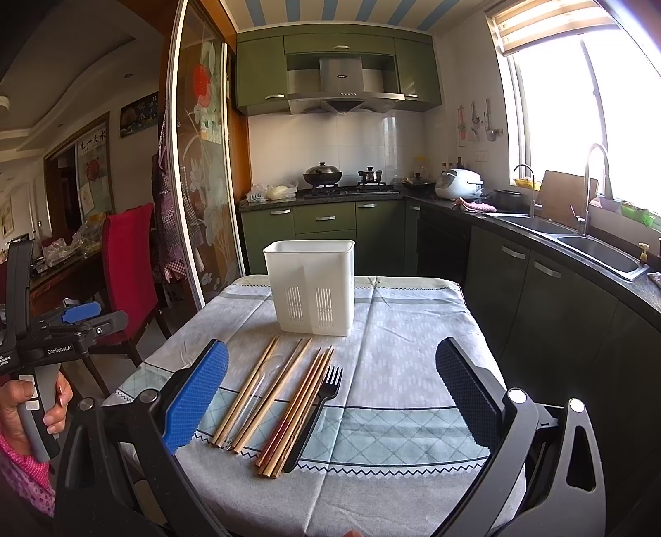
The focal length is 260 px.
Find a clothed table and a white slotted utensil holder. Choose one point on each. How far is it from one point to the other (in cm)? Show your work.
Clothed table: pixel (393, 351), depth ~ 38.7 cm
White slotted utensil holder: pixel (312, 285), depth ~ 40.6 cm
Gap in the image plane ~ 16.8 cm
Depth gap = 40.6 - 38.7 = 1.9 cm
Distance = sqrt(gap in the image plane**2 + depth gap**2) = sqrt(16.8**2 + 1.9**2) = 16.9 cm
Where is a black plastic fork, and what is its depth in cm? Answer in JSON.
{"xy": [320, 409], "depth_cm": 29.2}
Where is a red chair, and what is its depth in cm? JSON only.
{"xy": [128, 273], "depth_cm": 92.5}
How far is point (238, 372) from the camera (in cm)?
36.2
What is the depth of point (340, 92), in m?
1.631
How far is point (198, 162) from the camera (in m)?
1.122
